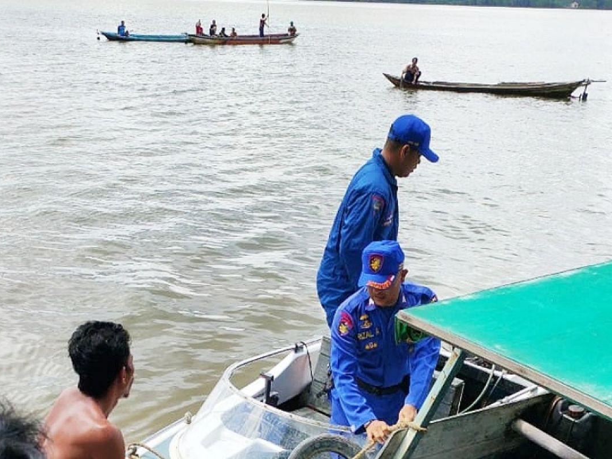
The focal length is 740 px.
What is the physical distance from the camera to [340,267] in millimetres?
4600

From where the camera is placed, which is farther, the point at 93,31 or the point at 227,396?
the point at 93,31

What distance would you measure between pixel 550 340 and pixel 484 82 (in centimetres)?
3575

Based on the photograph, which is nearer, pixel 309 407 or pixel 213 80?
pixel 309 407

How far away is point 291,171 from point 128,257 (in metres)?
6.43

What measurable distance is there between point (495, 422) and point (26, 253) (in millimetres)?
8850

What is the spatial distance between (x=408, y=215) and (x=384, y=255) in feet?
34.7

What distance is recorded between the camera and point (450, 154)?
65.0 feet

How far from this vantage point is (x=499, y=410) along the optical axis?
410 centimetres

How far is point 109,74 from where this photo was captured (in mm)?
31888

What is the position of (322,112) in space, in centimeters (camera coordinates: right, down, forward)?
(56, -406, 2548)

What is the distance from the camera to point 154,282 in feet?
33.9

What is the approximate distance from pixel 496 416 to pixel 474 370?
3.64 ft

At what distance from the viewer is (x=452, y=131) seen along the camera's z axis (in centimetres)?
2333

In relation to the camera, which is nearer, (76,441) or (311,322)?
(76,441)

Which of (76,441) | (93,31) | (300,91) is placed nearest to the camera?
(76,441)

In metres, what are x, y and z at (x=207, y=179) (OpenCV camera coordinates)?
(-2.12, -1.07, 15.84)

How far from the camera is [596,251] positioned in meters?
12.9

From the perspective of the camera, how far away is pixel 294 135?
21.2 metres

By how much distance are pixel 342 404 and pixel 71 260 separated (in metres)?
7.98

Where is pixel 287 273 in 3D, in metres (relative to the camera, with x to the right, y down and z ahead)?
(-0.27, 0.66, 10.87)

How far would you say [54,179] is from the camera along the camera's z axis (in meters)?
15.1

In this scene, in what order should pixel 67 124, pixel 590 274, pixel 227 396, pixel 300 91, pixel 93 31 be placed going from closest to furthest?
pixel 590 274, pixel 227 396, pixel 67 124, pixel 300 91, pixel 93 31
